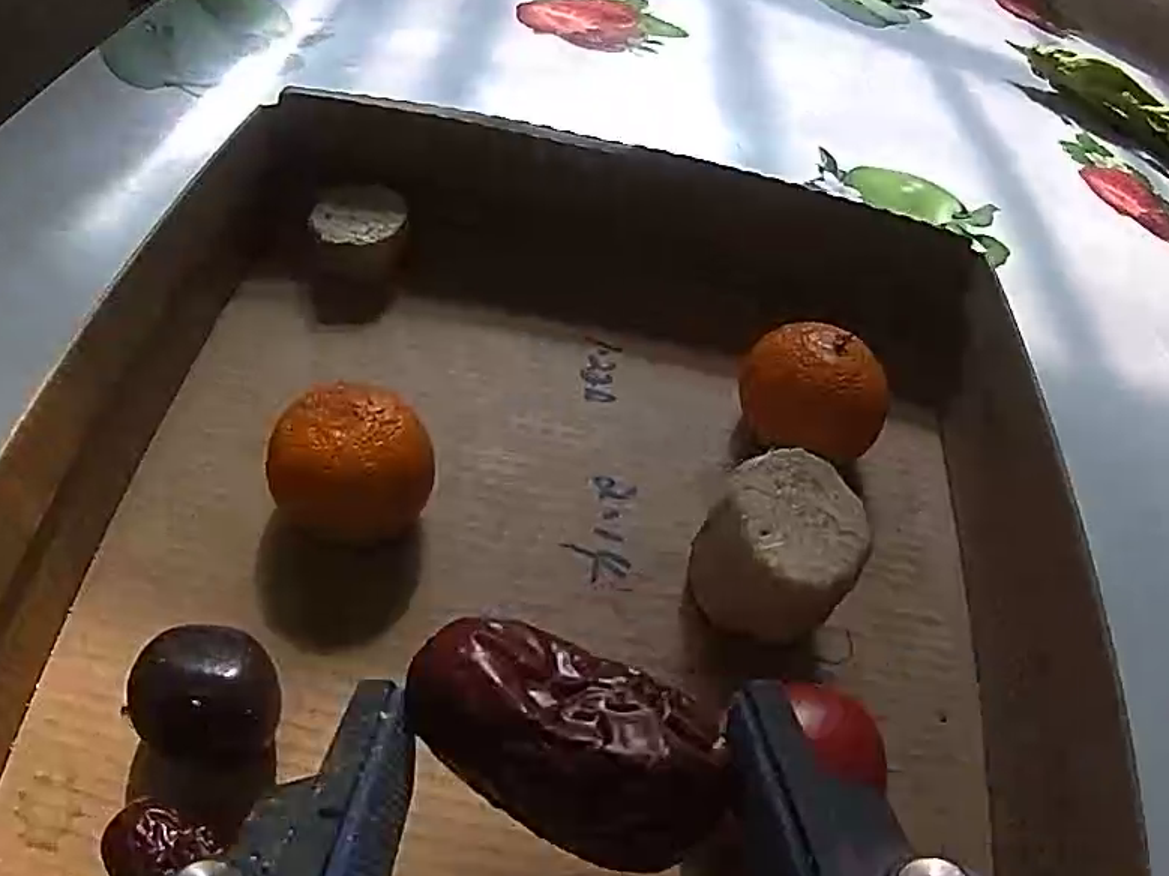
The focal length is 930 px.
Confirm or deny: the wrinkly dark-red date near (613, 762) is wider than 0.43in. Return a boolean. true
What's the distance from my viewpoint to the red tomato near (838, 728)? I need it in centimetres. 14.6cm
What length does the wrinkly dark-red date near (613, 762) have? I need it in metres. 0.046m
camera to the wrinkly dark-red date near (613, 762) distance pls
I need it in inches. 4.4in
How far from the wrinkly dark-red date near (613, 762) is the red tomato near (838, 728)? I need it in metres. 0.054m
